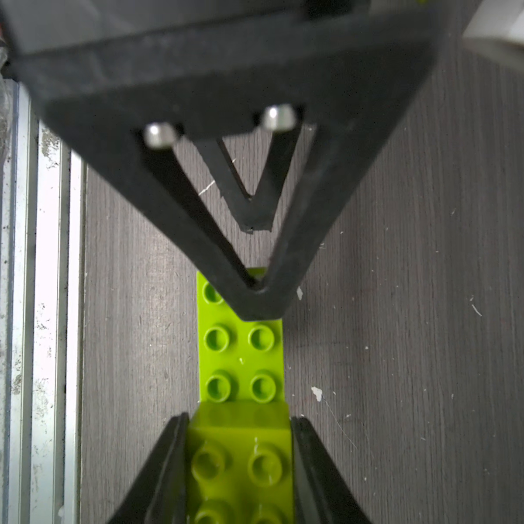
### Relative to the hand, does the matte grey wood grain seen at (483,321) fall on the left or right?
right

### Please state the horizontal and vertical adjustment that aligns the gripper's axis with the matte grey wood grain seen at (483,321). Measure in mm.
right 172 millimeters, down 43 millimeters

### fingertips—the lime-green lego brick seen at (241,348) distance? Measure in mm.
about 25 millimeters

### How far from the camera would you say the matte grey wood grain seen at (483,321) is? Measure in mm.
about 215 millimeters

